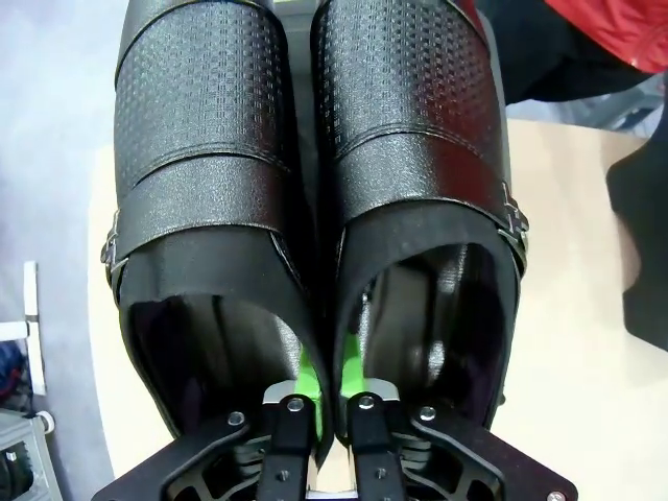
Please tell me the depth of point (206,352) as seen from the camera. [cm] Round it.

around 13 cm

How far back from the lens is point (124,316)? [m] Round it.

around 0.10 m

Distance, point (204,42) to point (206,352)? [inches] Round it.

around 4 in

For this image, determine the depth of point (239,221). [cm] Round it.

around 10 cm

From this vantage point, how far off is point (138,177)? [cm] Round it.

around 11 cm

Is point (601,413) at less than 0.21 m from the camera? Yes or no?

no

